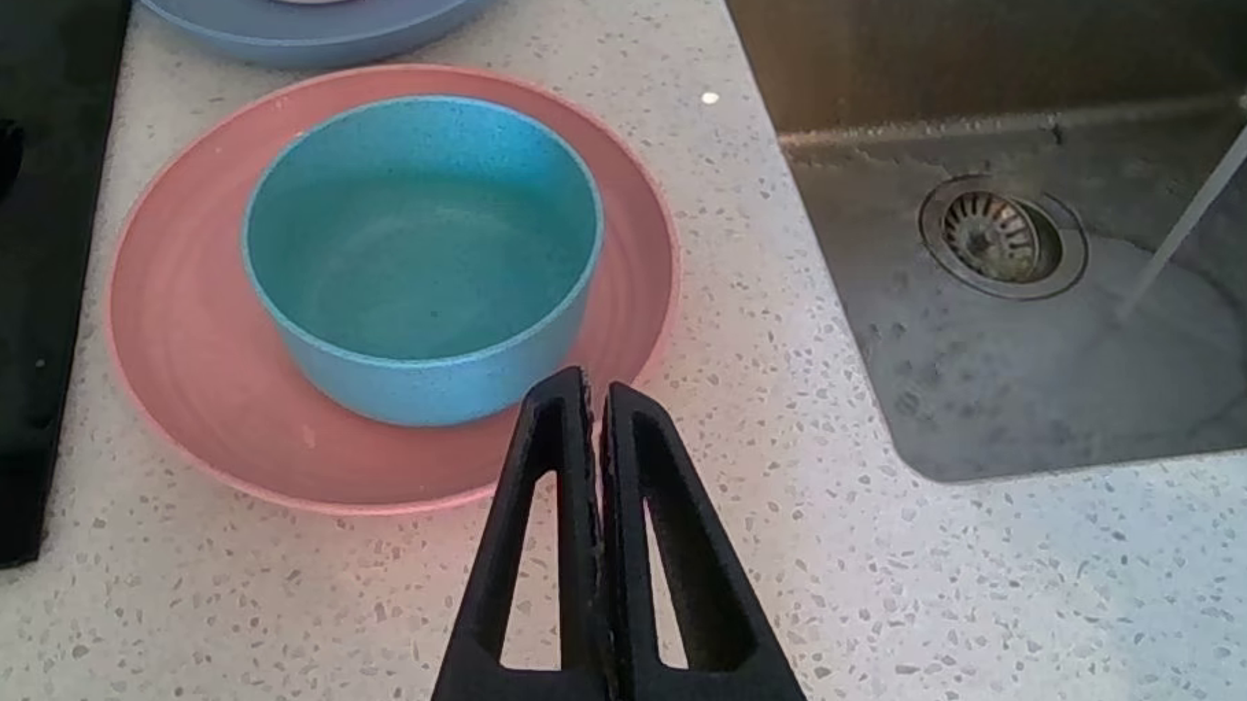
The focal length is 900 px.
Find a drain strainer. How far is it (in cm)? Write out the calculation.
Position in the image: (1006, 240)
Edge pixels: (923, 212), (1082, 267)
Apparent span = √((1082 − 923)² + (267 − 212)²) = 168 px
Actual span ≈ 10.9 cm
Distance = focal length × actual span / apparent span = 900 × 10.9 / 168 = 58.4 cm
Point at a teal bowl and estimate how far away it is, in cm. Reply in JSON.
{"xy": [425, 227], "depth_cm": 31.6}
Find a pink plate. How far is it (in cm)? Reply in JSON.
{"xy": [231, 405], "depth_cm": 27.9}
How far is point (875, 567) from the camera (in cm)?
28.3
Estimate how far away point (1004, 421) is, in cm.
54.2
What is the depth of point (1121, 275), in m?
0.60
